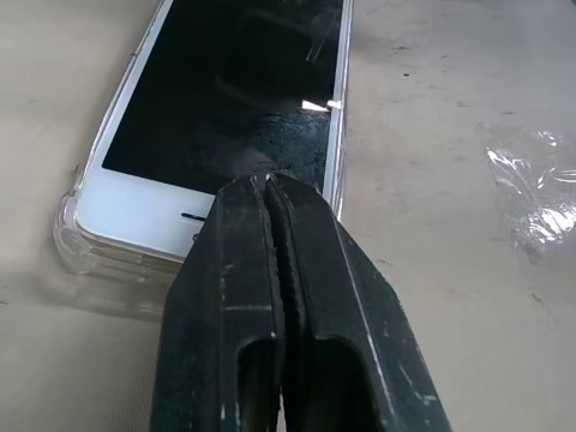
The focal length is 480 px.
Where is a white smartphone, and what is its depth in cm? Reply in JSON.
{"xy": [233, 89], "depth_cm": 12.6}
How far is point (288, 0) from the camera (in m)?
0.158
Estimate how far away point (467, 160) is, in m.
0.133
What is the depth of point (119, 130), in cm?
11.5
